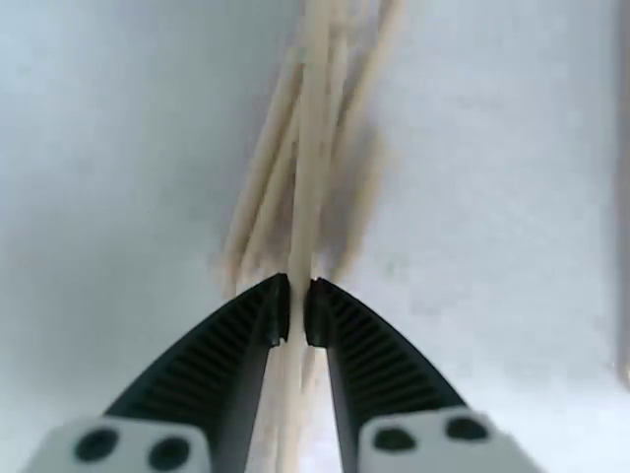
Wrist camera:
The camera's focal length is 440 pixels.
How far from the camera would you say point x=399, y=190 is?
(A) 12.8 cm
(B) 6.6 cm
(A)
Give the 3D distance separating point x=387, y=260 and point x=366, y=301.
1.4 cm
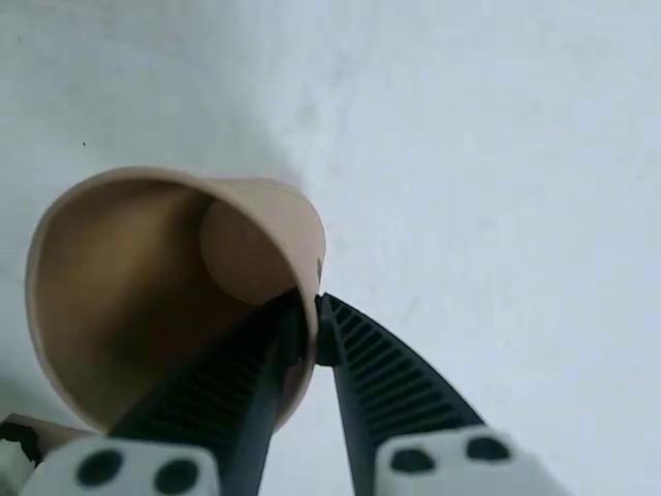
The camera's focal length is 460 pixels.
How far from the camera would you say point x=640, y=409 is?
(A) 8.4 cm
(B) 14.3 cm
(C) 24.6 cm
(C)
Give the 3D distance separating point x=342, y=51 and point x=143, y=153.
(A) 4.2 cm
(B) 9.1 cm
(B)
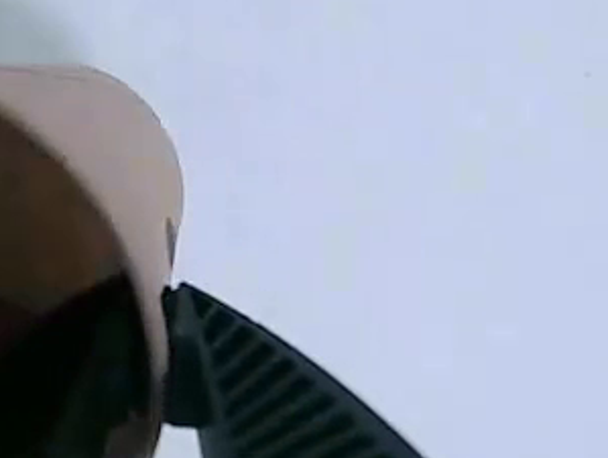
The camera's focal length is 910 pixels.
How far from the camera would you say point x=501, y=190 is?
(A) 24.2 cm
(B) 47.2 cm
(A)
Give the 3D distance separating point x=147, y=104 and point x=448, y=161.
(A) 7.8 cm
(B) 14.0 cm
(A)
